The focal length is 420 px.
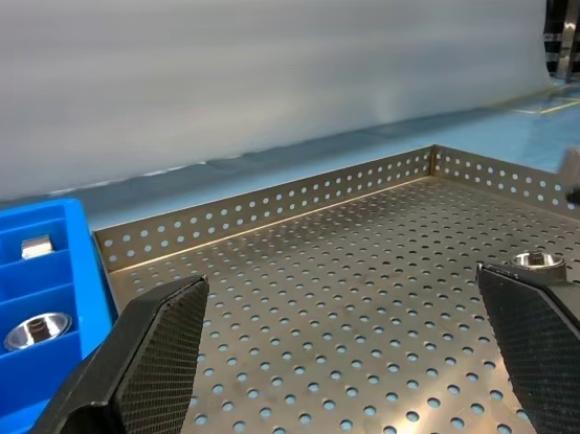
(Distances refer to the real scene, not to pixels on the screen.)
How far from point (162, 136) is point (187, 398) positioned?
20.63 inches

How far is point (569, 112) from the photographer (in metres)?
0.787

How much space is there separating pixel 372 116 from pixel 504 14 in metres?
0.390

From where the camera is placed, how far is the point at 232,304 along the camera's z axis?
0.957ft

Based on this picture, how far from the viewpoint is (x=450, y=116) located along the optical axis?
78.6 centimetres

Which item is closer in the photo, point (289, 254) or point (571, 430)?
point (571, 430)

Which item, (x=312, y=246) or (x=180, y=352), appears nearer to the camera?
(x=180, y=352)

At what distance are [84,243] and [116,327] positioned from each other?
0.733 feet

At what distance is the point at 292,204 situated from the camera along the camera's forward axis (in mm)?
419

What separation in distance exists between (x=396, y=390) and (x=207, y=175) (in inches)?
16.17

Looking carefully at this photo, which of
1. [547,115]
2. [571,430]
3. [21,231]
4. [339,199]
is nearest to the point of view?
[571,430]

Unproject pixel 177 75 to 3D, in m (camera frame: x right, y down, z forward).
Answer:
(-0.147, -0.186, 0.548)

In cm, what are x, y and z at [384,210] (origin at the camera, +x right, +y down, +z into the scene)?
(9.5, -0.6, 41.0)

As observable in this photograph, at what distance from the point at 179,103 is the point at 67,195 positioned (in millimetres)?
184

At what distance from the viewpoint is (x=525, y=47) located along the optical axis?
904 mm

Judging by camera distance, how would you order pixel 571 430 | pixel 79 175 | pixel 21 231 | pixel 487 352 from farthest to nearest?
pixel 79 175 > pixel 21 231 > pixel 487 352 > pixel 571 430

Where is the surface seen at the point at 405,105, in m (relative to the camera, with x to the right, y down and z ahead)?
(0.218, -0.211, 0.773)

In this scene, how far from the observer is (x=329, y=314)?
27.5 centimetres

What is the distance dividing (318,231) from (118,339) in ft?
1.035

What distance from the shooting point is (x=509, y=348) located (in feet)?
0.290

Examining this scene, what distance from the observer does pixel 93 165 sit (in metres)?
0.537

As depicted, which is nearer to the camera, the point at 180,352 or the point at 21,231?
the point at 180,352

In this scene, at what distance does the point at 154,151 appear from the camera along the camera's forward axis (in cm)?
56.8
